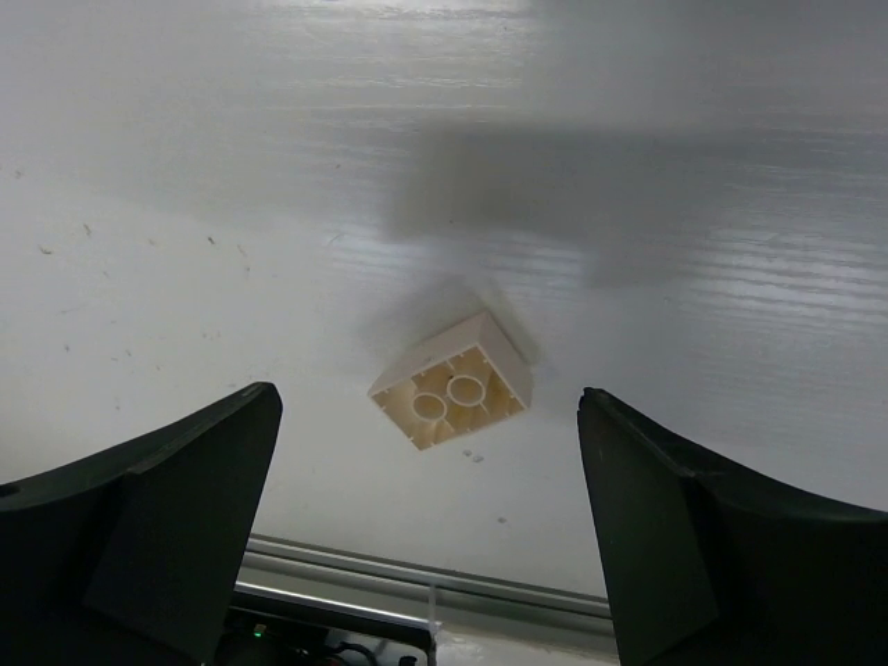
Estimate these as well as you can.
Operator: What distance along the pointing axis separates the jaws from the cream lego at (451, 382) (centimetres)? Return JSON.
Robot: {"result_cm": 2.1}
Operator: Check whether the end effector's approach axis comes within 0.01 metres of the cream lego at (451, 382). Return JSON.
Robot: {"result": false}
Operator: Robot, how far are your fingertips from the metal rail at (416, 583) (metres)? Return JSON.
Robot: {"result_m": 0.179}
